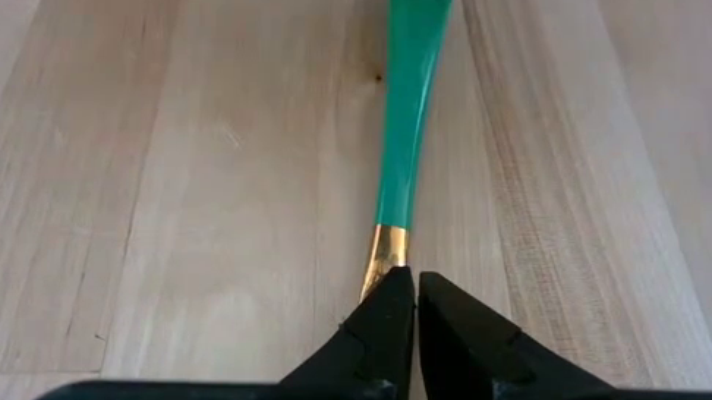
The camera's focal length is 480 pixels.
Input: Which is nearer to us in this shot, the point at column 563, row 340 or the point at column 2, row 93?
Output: point at column 563, row 340
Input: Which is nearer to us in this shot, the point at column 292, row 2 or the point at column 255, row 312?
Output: point at column 255, row 312
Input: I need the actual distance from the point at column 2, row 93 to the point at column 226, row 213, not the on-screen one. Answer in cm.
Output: 7.5
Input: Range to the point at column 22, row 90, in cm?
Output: 13.1
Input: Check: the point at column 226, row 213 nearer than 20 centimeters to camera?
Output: yes
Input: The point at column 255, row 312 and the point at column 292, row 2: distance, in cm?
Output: 9.7
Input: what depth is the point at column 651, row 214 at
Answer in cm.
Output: 11.8
